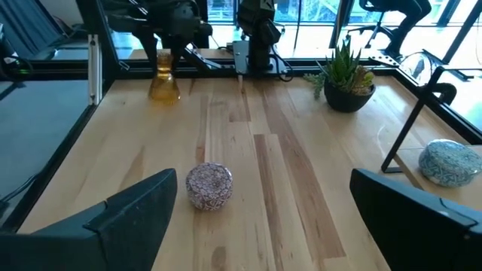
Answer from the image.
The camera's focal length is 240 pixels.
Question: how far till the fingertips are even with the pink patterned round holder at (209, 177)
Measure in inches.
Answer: 7.6 in.

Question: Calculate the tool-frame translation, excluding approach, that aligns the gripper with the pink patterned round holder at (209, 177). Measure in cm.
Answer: 6.0 cm left, then 11.2 cm down.

